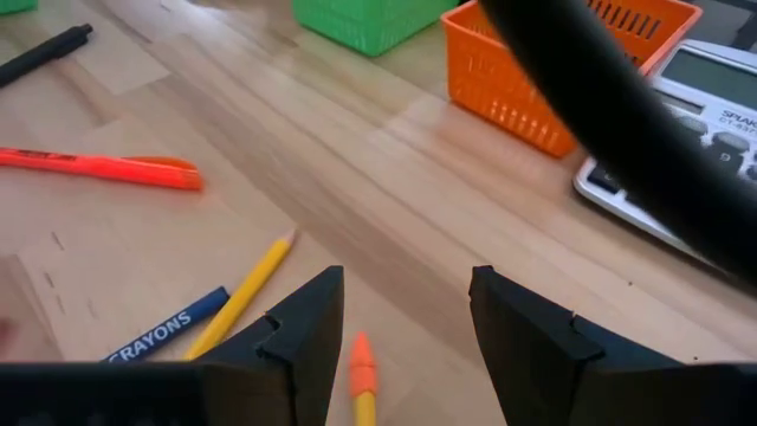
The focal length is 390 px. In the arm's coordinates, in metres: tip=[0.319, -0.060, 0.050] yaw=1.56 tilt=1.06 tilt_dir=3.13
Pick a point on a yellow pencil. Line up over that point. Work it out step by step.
Yellow pencil: at (214, 333)
Where the gripper would land: (399, 361)
Offset right in the image ≈ -0.077 m
Offset up in the image ≈ 0.008 m
Image right, in the arm's axes = (cos(yaw), sin(yaw)) = (cos(1.56), sin(1.56)) = (0.011, 1.000)
Image up, in the arm's axes = (-sin(yaw), cos(yaw)) = (-1.000, 0.011)
Move = offset right × image right + offset up × image up = -0.077 × (0.011, 1.000) + 0.008 × (-1.000, 0.011) = (-0.009, -0.077) m
Goal = tip + move = (0.319, -0.060) + (-0.009, -0.077) = (0.310, -0.137) m
Distance to move = √((-0.009)² + (-0.077)²) = 0.078 m
Lined up before moving (within 0.02 m)? 0.078 ≥ 0.02, so no
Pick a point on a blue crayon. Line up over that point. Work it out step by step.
Blue crayon: at (208, 305)
Where the gripper would land: (399, 361)
Offset right in the image ≈ -0.082 m
Offset up in the image ≈ 0.020 m
Image right, in the arm's axes = (cos(yaw), sin(yaw)) = (cos(1.56), sin(1.56)) = (0.011, 1.000)
Image up, in the arm's axes = (-sin(yaw), cos(yaw)) = (-1.000, 0.011)
Move = offset right × image right + offset up × image up = -0.082 × (0.011, 1.000) + 0.020 × (-1.000, 0.011) = (-0.021, -0.082) m
Goal = tip + move = (0.319, -0.060) + (-0.021, -0.082) = (0.298, -0.142) m
Distance to move = √((-0.021)² + (-0.082)²) = 0.085 m
Lined up before moving (within 0.02 m)? 0.085 ≥ 0.02, so no
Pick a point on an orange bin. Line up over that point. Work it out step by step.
Orange bin: at (490, 88)
Where the gripper would land: (399, 361)
Offset right in the image ≈ 0.060 m
Offset up in the image ≈ 0.159 m
Image right, in the arm's axes = (cos(yaw), sin(yaw)) = (cos(1.56), sin(1.56)) = (0.011, 1.000)
Image up, in the arm's axes = (-sin(yaw), cos(yaw)) = (-1.000, 0.011)
Move = offset right × image right + offset up × image up = 0.060 × (0.011, 1.000) + 0.159 × (-1.000, 0.011) = (-0.158, 0.062) m
Goal = tip + move = (0.319, -0.060) + (-0.158, 0.062) = (0.161, 0.002) m
Distance to move = √((-0.158)² + 0.062²) = 0.170 m
Lined up before moving (within 0.02 m)? 0.170 ≥ 0.02, so no
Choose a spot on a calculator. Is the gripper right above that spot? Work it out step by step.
Calculator: at (703, 81)
Where the gripper would land: (399, 361)
Offset right in the image ≈ 0.198 m
Offset up in the image ≈ 0.166 m
Image right, in the arm's axes = (cos(yaw), sin(yaw)) = (cos(1.56), sin(1.56)) = (0.011, 1.000)
Image up, in the arm's axes = (-sin(yaw), cos(yaw)) = (-1.000, 0.011)
Move = offset right × image right + offset up × image up = 0.198 × (0.011, 1.000) + 0.166 × (-1.000, 0.011) = (-0.164, 0.200) m
Goal = tip + move = (0.319, -0.060) + (-0.164, 0.200) = (0.155, 0.140) m
Distance to move = √((-0.164)² + 0.200²) = 0.259 m
Lined up (within 0.02 m)? 0.259 ≥ 0.02, so no
